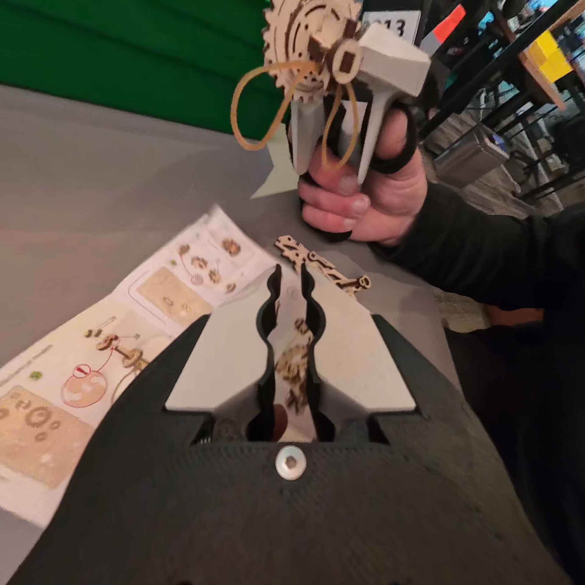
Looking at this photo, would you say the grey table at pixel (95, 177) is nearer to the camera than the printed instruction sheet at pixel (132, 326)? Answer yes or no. No.
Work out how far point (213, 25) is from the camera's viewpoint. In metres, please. About 0.145m.
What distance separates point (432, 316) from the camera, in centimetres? About 29.6cm.
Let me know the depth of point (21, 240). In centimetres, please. About 13.4cm.
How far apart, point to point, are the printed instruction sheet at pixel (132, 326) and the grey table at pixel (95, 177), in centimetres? About 10.5cm.
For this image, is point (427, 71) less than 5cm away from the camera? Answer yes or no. No.
